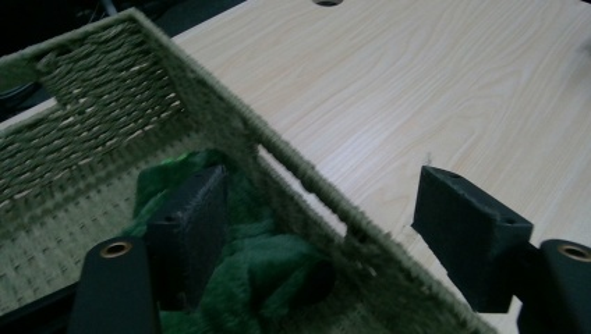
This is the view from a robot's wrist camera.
At which pixel can you see the basket, and how far away, in mm? Answer in JSON. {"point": [105, 89], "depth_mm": 258}
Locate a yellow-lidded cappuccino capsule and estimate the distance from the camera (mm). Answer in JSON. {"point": null, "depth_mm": null}
From this vantage point, how far off is the cloth at (265,272)? Give it in mm. Answer in JSON. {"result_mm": 174}
